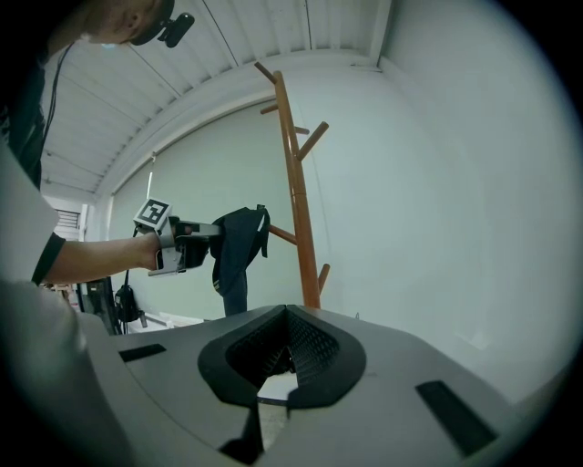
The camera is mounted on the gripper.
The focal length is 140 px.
The camera sees the cap @ x=236, y=244 at a depth of 11.2 in.
Between the point at x=393, y=232 and the point at x=264, y=223, the greater distance from the camera belongs to the point at x=393, y=232.
The z-distance from the camera to the point at x=257, y=280 is 37.2 in.
The point at x=260, y=275 sits 37.1 in from the camera.
A string stretched from the point at x=248, y=156 to the cap @ x=236, y=244 would measure 37.1 in.
Of the rack @ x=297, y=188 and the point at x=248, y=156, the camera is closer to the rack @ x=297, y=188.
The real-world distance between the point at x=260, y=275 and the rack @ x=297, y=188 is approximately 32.0 in.
As the crow flies, the point at x=273, y=290 to the point at x=264, y=223 is 29.5 in.
